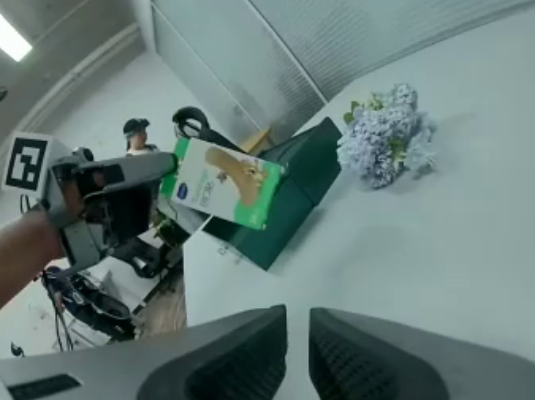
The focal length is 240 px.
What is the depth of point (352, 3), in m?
0.797
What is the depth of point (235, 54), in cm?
168.2
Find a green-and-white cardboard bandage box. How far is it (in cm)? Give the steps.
Pixel: (231, 185)
Opposite edges: (210, 212), (231, 151)
Size in the image = sqrt((231 - 210)^2 + (212 - 151)^2) = 65 px
Physical size ≈ 7.1 cm
Depth = focal length * physical size / size in the image = 240 * 7.1 / 65 = 26.2 cm
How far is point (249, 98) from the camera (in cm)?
212.0
